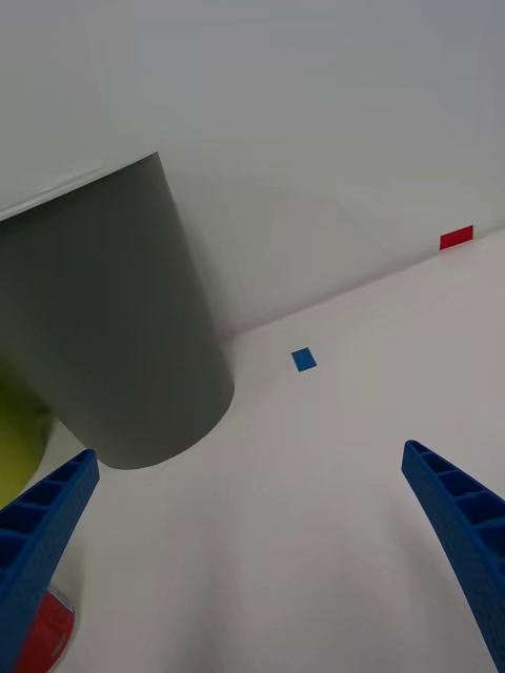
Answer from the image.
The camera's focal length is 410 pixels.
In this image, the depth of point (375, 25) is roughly 38.0 cm.
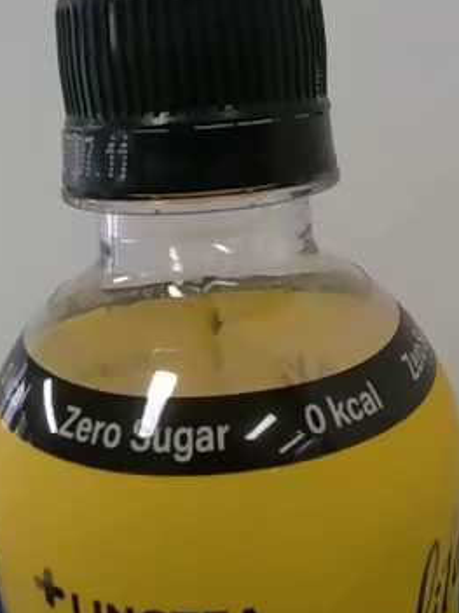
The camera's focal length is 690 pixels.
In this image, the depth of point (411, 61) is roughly 18.7 cm.
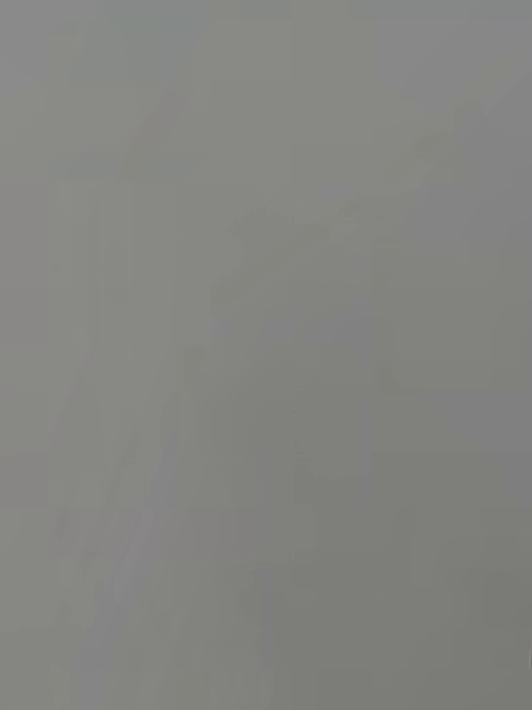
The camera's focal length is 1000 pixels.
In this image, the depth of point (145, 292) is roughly 23.6 cm.
